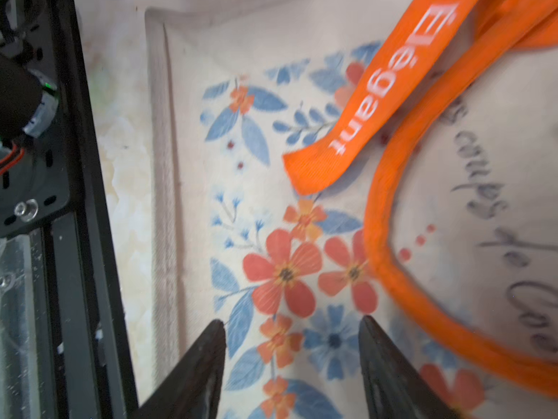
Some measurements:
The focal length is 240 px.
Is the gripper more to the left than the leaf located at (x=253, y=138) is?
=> No
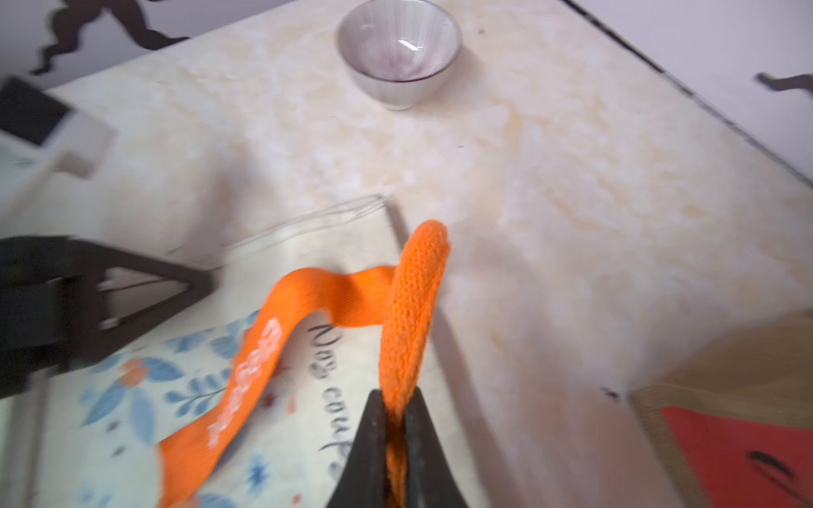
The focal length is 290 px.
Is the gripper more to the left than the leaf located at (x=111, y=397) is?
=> No
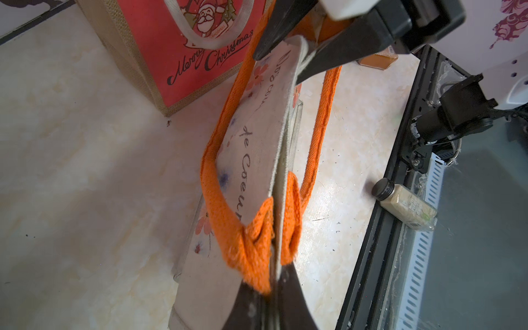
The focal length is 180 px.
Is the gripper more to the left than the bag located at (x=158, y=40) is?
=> No
